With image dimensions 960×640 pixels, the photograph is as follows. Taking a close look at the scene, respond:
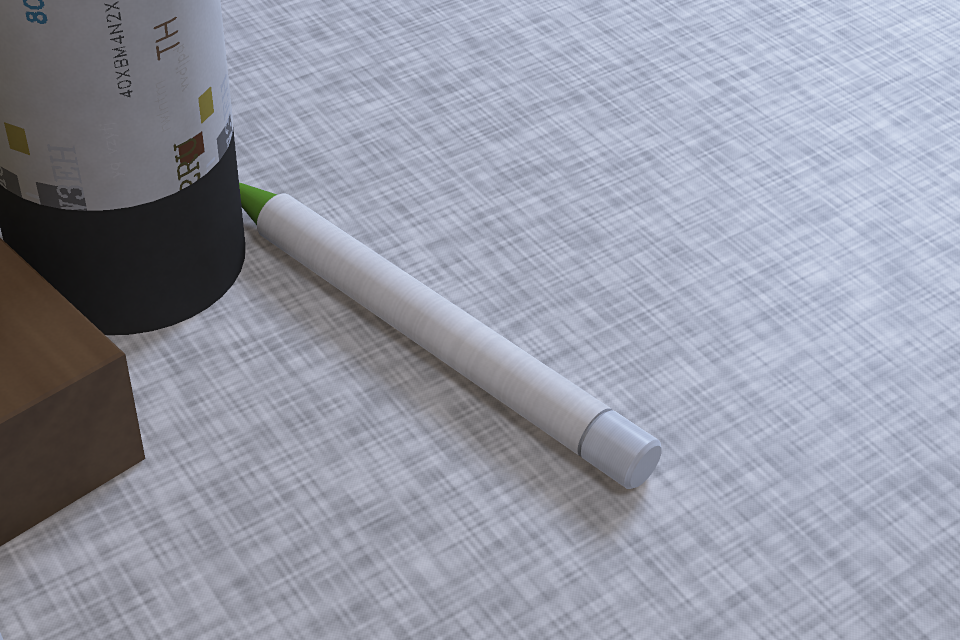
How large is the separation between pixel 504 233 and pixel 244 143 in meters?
0.08

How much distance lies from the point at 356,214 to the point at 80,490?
0.12m

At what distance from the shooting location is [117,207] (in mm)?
341

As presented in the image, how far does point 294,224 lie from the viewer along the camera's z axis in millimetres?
382

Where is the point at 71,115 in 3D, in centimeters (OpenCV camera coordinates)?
(-8.8, -4.4, 32.2)

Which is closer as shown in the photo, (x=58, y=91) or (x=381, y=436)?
(x=58, y=91)

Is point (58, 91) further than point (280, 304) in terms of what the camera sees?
No

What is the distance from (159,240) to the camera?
35.2 cm

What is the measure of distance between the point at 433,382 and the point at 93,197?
9.0cm

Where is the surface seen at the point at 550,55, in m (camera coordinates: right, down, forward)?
(0.022, -0.082, 0.463)

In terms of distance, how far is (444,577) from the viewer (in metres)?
0.32

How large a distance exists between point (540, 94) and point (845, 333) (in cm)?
12.5

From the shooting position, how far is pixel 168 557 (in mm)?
320

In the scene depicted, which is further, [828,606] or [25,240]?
[25,240]

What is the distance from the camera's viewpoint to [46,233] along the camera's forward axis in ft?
1.14

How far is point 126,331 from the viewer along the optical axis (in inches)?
14.47

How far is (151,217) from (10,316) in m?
0.04

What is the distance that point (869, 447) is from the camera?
349 mm

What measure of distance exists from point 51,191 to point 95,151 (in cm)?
1.7

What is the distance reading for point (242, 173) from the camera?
1.365ft

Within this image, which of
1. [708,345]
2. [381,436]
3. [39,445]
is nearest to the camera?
[39,445]

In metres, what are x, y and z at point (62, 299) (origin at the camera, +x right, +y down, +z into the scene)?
(-0.091, -0.004, 0.326)

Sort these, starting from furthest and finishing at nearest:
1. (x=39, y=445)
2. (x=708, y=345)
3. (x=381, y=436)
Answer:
(x=708, y=345) > (x=381, y=436) > (x=39, y=445)
